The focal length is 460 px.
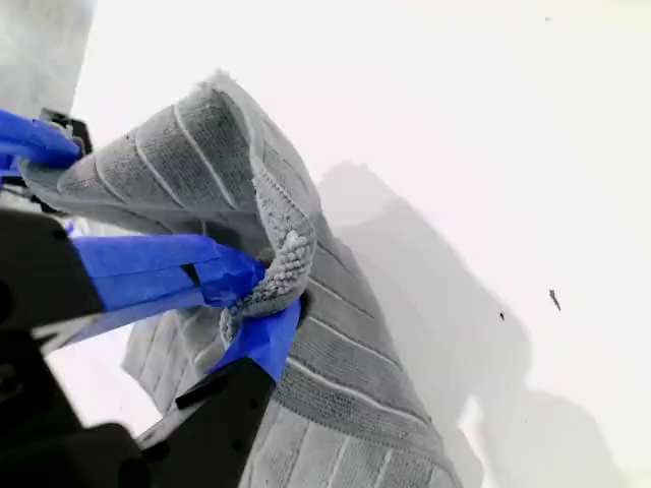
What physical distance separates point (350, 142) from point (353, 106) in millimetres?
22

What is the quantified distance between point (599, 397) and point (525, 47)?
0.16 metres

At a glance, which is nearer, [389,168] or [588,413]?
[588,413]

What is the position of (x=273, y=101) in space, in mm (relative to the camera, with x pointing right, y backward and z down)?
(-39, -317, -98)

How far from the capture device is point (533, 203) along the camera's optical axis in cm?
20.6

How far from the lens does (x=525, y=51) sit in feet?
0.71

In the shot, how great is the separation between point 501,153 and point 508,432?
0.413ft

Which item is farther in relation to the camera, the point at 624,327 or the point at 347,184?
the point at 347,184

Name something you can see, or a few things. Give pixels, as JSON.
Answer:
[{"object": "towel", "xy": [336, 356]}]

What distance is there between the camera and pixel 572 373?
18.8 centimetres

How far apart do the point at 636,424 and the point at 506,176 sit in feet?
0.37

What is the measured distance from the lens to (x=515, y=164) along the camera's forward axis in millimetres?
213

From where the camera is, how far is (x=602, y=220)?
7.44 inches

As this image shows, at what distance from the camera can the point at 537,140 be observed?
208 millimetres

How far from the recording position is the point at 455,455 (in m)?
0.21

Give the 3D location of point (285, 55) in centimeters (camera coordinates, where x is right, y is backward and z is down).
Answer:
(-3.0, -31.4, -12.8)

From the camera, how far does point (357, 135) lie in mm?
270
